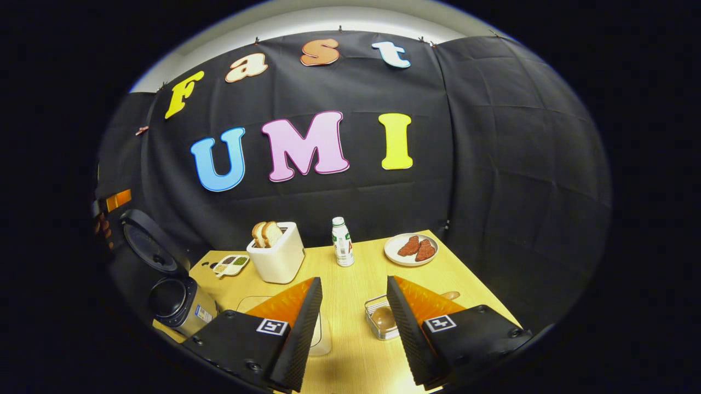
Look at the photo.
Question: whats closer to the camera pixel (x=426, y=257) or pixel (x=335, y=216)
Answer: pixel (x=426, y=257)

Question: how far is pixel (x=274, y=154) from pixel (x=340, y=169) in real life
Answer: 0.313 m

Question: Let me check the distance from pixel (x=335, y=216) to pixel (x=426, y=257).
Answer: 0.467 m

Question: Which sits in front relative to the camera, pixel (x=340, y=169) or pixel (x=417, y=277)?
Answer: pixel (x=417, y=277)

Question: Which has the lower depth value, pixel (x=280, y=280) or pixel (x=274, y=154)?
Answer: pixel (x=280, y=280)

Question: Find the distance between pixel (x=388, y=273) and the camera.
Answer: 0.530 m

Question: How far is pixel (x=417, y=277) to pixel (x=280, y=280)?
Answer: 0.448 m

